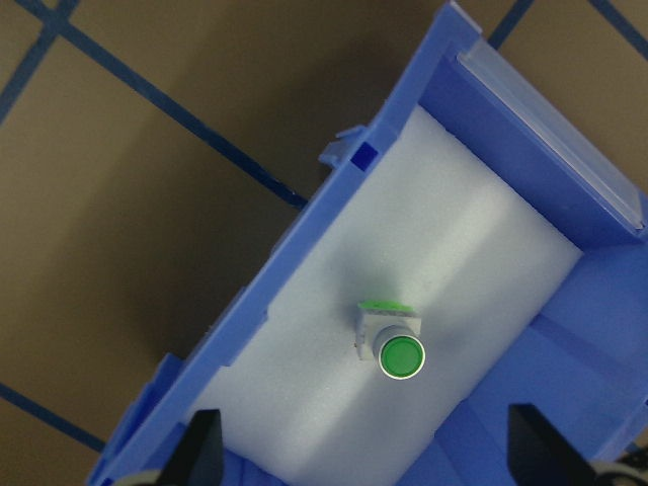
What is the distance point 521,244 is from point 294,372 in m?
0.20

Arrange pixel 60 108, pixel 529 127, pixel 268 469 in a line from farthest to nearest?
pixel 268 469 → pixel 60 108 → pixel 529 127

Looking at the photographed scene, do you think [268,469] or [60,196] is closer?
[60,196]

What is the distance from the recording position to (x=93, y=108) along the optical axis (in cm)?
31.3

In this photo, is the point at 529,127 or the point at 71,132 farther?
the point at 71,132

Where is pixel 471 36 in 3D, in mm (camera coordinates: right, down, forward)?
(74, -106, 240)

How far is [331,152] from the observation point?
32.2 cm

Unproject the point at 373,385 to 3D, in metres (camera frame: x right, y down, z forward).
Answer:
(0.035, 0.111, 0.364)

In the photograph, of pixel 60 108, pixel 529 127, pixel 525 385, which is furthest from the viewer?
pixel 525 385

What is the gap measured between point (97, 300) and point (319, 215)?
21.6 cm

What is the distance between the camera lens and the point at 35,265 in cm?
32.8

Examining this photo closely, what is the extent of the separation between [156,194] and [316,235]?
0.556 feet

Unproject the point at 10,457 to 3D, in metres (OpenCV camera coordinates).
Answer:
(-0.240, 0.162, 0.351)

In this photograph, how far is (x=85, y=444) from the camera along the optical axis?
355mm

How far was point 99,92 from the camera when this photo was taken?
1.021 ft

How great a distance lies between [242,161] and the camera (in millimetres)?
328

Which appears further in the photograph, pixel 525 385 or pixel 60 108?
pixel 525 385

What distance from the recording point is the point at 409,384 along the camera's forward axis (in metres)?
0.37

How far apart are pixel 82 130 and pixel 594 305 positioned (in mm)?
370

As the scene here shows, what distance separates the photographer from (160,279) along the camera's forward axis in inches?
13.32

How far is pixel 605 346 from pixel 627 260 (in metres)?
0.06

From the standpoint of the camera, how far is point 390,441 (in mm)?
376

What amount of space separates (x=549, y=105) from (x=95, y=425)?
409 mm
